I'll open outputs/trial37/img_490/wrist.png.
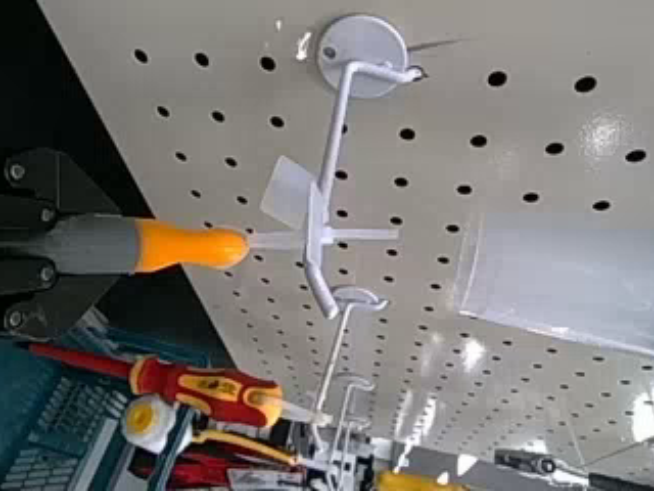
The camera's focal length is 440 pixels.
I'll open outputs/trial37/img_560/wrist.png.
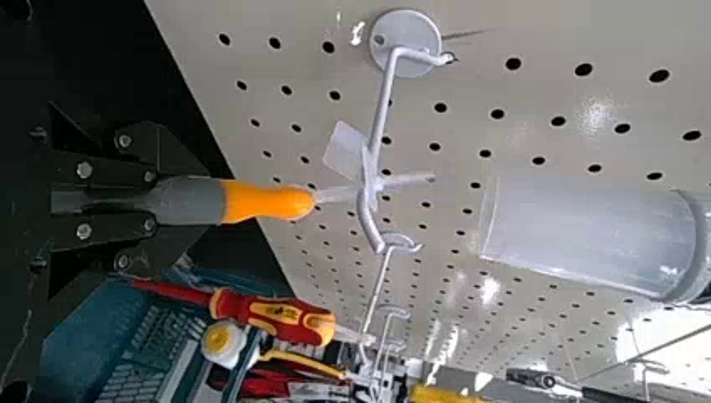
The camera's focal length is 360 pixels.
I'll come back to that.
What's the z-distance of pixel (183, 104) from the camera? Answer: 24.5 cm.
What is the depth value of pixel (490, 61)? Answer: 16.3 cm.
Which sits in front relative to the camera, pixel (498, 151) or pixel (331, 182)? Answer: Pixel (498, 151).
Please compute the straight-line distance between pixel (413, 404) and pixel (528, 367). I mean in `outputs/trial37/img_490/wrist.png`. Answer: 16.1 cm.
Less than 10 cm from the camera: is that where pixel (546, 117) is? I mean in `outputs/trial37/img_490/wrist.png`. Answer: No.
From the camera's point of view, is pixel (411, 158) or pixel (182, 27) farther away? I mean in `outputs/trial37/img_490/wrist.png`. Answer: Pixel (411, 158).
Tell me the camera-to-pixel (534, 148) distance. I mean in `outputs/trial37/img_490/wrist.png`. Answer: 18.3 cm.
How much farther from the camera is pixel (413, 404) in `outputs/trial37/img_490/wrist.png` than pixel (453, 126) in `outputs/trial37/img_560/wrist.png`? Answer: 27.1 cm.
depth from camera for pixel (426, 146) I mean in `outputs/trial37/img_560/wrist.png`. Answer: 21.4 cm.
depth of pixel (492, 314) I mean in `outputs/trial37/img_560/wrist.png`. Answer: 38.6 cm.
